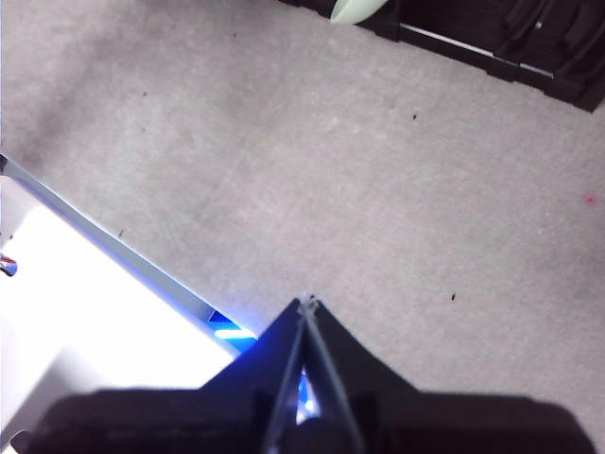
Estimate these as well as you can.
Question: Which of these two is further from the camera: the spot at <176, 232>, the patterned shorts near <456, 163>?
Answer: can't see any patterned shorts

